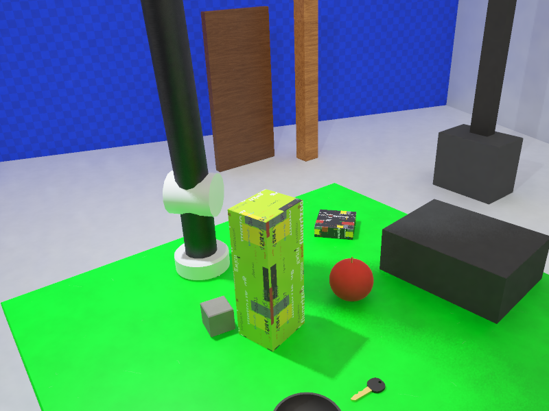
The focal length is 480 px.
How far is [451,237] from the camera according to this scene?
0.784m

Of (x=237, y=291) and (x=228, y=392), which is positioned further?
(x=237, y=291)

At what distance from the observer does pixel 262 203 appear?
63.5 centimetres

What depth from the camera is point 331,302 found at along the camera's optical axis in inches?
30.53

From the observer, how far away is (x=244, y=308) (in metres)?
0.683

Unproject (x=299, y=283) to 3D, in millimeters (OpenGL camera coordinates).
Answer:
(36, -112, -691)

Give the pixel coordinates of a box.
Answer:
(464, 257)

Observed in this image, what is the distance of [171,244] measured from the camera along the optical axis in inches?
37.91

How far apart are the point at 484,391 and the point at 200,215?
487mm

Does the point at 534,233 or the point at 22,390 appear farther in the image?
the point at 22,390

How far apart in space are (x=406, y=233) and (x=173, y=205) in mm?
388

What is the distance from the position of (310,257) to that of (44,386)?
0.475 m

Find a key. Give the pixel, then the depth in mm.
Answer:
(370, 388), 610 mm

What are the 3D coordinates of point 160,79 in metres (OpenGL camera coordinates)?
(-0.163, 0.182, -0.694)

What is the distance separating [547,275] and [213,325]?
566 millimetres

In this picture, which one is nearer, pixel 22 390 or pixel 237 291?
pixel 237 291

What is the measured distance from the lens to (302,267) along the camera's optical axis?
68.5cm

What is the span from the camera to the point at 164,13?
2.114 feet

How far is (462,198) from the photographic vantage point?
263.0 centimetres

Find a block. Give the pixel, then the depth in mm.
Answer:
[217,316], 700 mm
